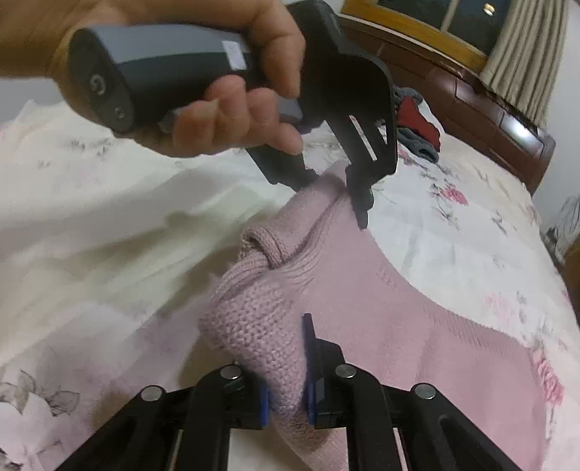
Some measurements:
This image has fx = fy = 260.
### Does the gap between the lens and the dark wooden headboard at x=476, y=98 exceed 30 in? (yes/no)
yes

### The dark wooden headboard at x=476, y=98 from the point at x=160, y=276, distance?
Somewhere around 74.9 in.

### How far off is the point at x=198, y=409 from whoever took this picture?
Depth: 2.3 in.

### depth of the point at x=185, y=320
Its depth is about 7.1 in.

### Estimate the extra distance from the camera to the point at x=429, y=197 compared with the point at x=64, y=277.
16.2 in, approximately.

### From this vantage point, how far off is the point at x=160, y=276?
The camera is 7.9 in from the point at x=160, y=276.

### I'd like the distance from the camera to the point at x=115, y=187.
10.2 in from the camera.

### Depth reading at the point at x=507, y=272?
I'd estimate 15.9 in.

